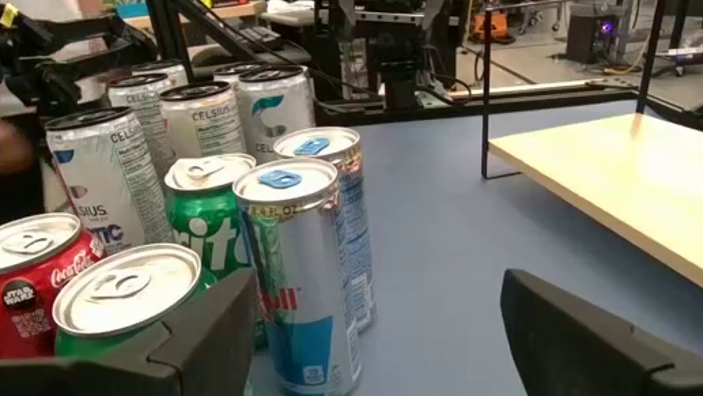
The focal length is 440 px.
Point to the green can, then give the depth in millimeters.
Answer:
[210,219], 250 millimeters

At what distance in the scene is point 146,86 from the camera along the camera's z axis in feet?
1.130

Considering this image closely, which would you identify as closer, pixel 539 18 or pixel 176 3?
pixel 176 3

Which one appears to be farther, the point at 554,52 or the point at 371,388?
the point at 554,52

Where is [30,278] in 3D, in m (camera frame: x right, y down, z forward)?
(-0.146, 0.037, 0.196)

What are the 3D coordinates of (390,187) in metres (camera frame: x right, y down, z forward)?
(0.043, -0.012, 0.493)

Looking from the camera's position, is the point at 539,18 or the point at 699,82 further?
the point at 539,18

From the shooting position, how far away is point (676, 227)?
300 mm

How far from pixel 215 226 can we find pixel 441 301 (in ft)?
0.531

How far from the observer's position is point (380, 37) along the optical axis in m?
0.572

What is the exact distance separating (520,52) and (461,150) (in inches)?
168.99

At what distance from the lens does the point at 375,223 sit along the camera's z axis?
1.378 feet

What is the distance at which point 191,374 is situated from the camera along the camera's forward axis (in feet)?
0.213

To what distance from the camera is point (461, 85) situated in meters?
0.826

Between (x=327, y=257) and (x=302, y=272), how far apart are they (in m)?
0.014

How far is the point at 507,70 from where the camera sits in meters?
3.696

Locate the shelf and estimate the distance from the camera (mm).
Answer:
(645, 184), 361 mm

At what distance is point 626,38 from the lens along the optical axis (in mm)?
3609

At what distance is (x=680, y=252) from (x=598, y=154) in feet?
0.550
